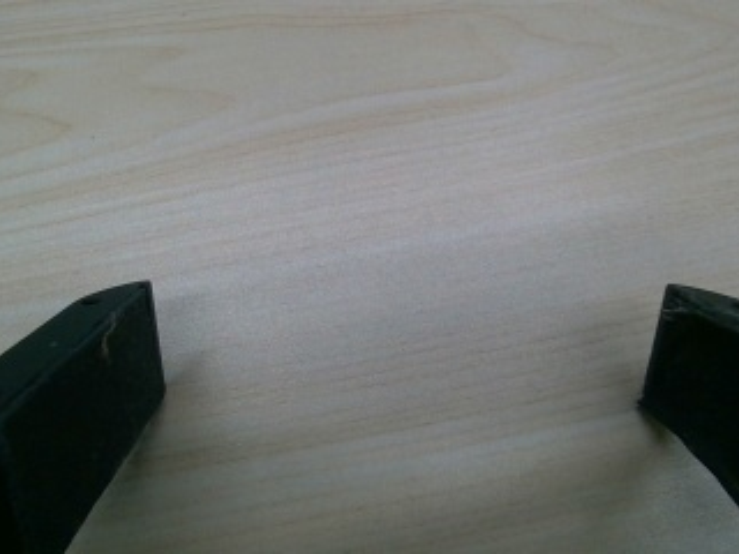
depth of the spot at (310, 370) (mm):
130
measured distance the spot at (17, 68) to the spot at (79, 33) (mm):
24
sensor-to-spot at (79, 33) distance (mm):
174
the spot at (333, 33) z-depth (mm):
175
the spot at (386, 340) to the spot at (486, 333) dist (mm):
27
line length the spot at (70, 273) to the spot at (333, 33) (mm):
117
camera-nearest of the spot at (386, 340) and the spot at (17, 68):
spot at (386, 340)
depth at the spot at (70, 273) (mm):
139
